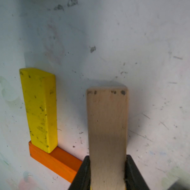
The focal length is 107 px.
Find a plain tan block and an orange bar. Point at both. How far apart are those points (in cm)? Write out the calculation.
Plain tan block: at (107, 128), depth ~ 7.8 cm
Orange bar: at (57, 161), depth ~ 13.0 cm
Offset in the image plane ~ 7.9 cm
Depth offset = 13.0 - 7.8 = 5.2 cm
Distance = sqrt(offset in the image plane**2 + depth offset**2) = sqrt(7.9**2 + 5.2**2) = 9.5 cm
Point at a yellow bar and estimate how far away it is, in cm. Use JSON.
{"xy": [40, 108], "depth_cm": 10.8}
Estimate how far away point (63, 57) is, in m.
0.095
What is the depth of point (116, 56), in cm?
7.9
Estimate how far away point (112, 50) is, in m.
0.079
